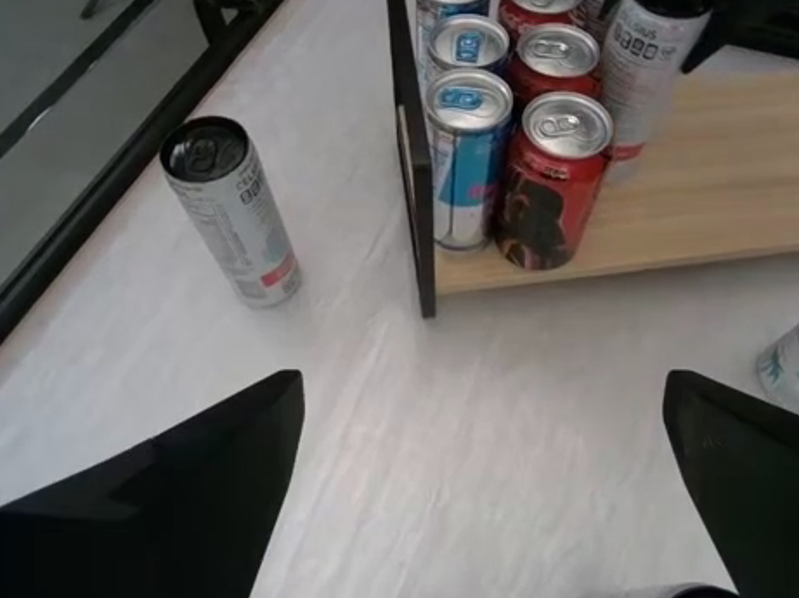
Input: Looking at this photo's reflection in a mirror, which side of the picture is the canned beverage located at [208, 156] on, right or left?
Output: Right.
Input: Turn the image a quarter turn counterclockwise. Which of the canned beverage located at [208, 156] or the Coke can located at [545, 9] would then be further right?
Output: The canned beverage.
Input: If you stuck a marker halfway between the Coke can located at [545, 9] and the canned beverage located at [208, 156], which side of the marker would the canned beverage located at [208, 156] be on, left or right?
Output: Left.
